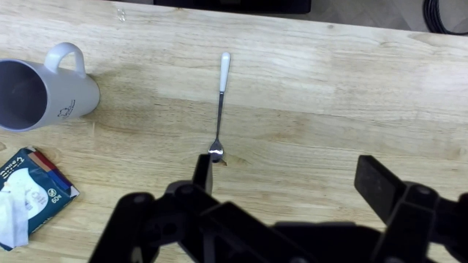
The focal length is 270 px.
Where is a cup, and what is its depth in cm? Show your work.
Location: (49, 93)
Endpoints: (37, 62), (53, 123)
Size in pixels = sqrt((53 - 37)**2 + (123 - 62)**2) = 63 px
Physical size ~ 7.4 cm
Depth = focal length * physical size / size in pixels = 270 * 7.4 / 63 = 31.7 cm
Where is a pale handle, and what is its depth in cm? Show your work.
Location: (226, 56)
Endpoints: (222, 92), (226, 52)
Size in pixels = sqrt((226 - 222)**2 + (92 - 52)**2) = 40 px
Physical size ~ 6.1 cm
Depth = focal length * physical size / size in pixels = 270 * 6.1 / 40 = 41.2 cm
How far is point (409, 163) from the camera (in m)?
0.440
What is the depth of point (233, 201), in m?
0.458
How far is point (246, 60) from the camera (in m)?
0.418
